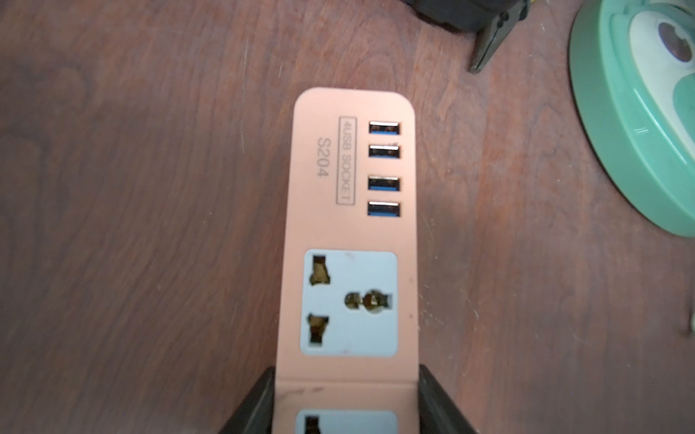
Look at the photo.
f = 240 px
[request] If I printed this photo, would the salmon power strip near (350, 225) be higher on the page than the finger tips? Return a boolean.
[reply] True
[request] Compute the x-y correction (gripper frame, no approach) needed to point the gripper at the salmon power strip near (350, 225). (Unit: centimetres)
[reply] 0.2 to the right, 5.1 up
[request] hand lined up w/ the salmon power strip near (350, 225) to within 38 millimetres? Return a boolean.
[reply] False
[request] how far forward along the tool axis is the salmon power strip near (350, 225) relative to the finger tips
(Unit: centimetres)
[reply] 0.8
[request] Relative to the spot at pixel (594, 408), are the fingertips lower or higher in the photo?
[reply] Higher
